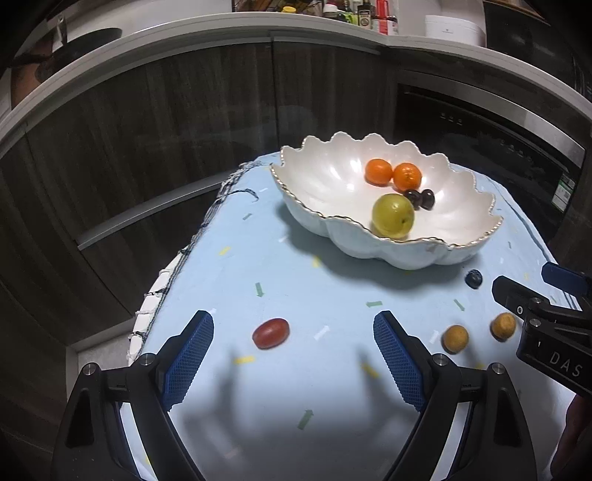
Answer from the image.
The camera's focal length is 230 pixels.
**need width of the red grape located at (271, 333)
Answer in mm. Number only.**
21

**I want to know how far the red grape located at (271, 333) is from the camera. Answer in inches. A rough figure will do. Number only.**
6

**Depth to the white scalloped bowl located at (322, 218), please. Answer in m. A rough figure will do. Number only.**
0.18

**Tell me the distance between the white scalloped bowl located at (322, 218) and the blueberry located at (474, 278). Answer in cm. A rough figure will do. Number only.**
18

